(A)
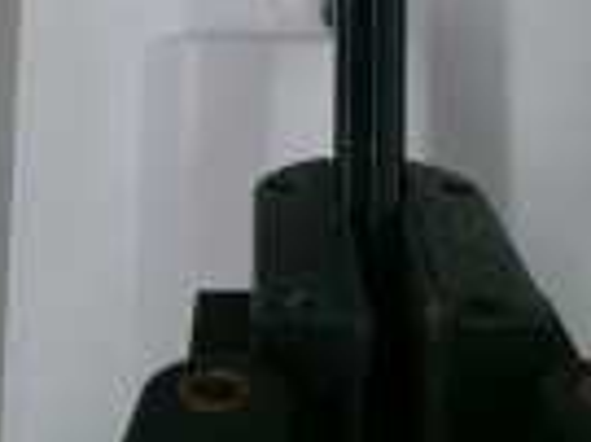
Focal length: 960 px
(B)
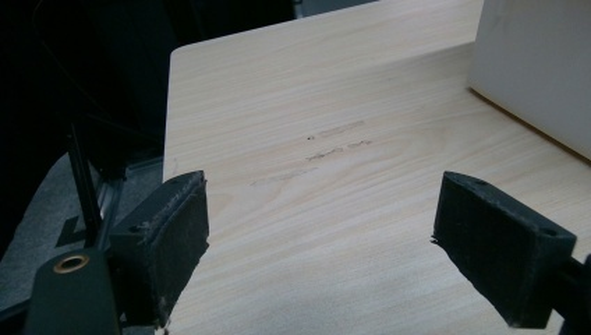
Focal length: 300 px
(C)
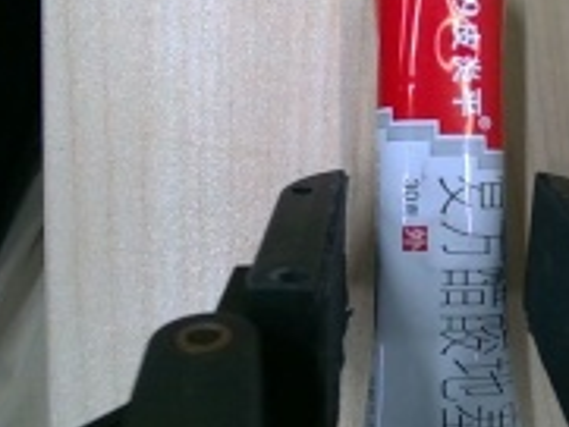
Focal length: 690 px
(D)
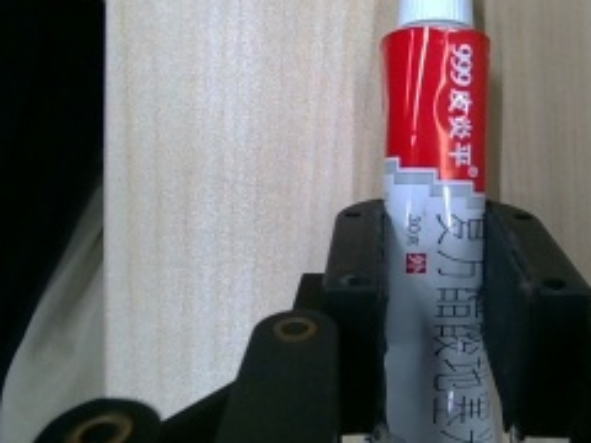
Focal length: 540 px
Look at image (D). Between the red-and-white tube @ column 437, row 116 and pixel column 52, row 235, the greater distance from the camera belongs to pixel column 52, row 235.
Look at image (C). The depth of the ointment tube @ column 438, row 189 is 4 inches.
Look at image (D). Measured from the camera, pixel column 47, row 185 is 8 inches away.
